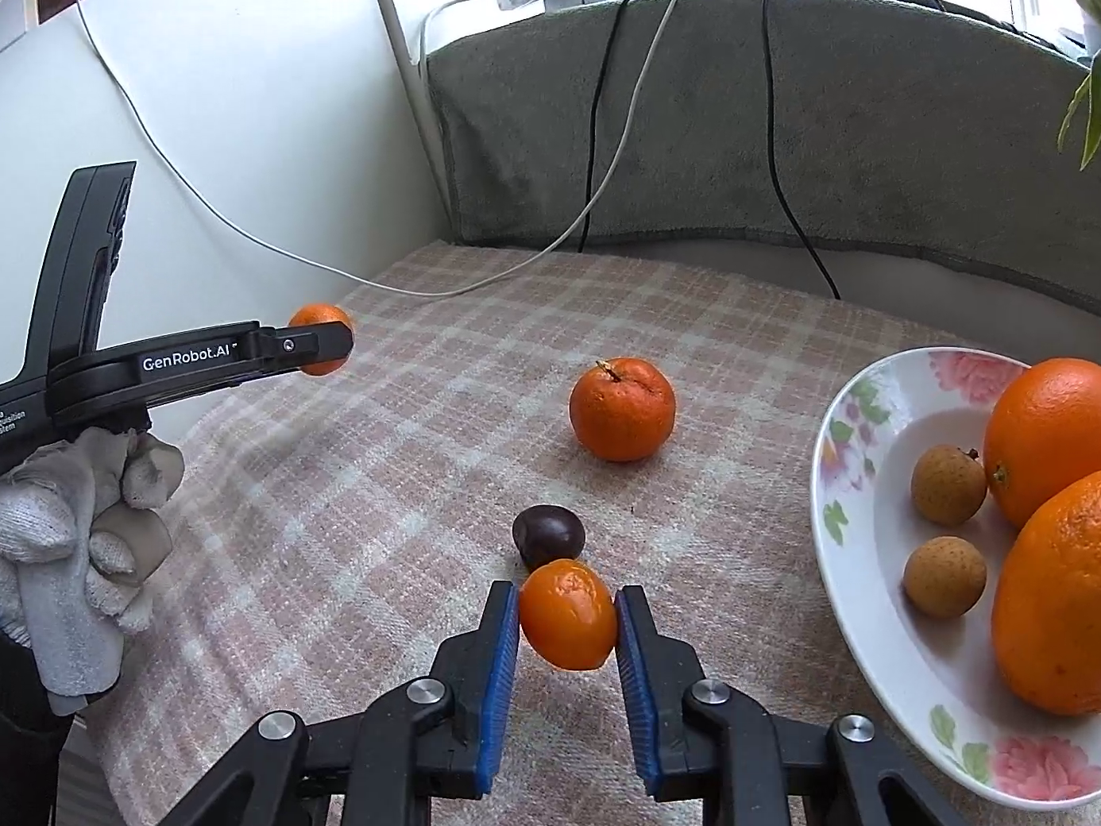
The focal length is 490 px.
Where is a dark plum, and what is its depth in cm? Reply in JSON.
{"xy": [548, 534], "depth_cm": 15.7}
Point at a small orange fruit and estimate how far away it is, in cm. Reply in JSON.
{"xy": [568, 625], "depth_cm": 11.0}
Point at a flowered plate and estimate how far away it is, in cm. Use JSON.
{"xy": [860, 609], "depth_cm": 10.4}
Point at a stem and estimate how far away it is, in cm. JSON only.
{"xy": [607, 369], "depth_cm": 17.8}
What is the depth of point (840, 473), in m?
0.13
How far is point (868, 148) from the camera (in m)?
0.20
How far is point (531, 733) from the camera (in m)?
0.13
